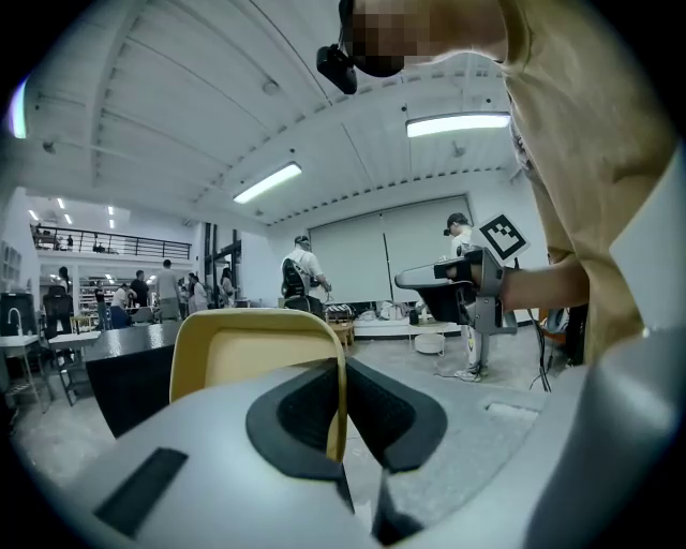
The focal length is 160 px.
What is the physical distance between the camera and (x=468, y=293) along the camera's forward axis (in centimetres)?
18.4

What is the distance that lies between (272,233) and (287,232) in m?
0.493

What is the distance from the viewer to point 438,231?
9.206ft

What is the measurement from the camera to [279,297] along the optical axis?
12.646 ft

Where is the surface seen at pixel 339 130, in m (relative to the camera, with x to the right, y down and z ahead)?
(-0.041, -1.701, 1.512)

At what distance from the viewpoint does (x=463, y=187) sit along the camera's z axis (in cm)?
239.4

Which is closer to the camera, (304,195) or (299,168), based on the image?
(299,168)

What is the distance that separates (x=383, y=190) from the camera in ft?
9.529

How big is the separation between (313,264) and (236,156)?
1771 mm

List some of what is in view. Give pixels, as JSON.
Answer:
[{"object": "container", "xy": [255, 359]}]

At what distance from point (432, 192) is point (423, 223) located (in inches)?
24.21

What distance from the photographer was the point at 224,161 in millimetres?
1599

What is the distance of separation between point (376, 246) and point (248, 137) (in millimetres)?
2758

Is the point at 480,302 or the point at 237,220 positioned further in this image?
the point at 237,220

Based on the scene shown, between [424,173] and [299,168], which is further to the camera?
[424,173]

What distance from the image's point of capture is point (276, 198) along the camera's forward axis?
2803 mm

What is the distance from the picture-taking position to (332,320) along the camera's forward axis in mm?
3022

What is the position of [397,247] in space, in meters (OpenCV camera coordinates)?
(1.079, -0.576, 3.100)
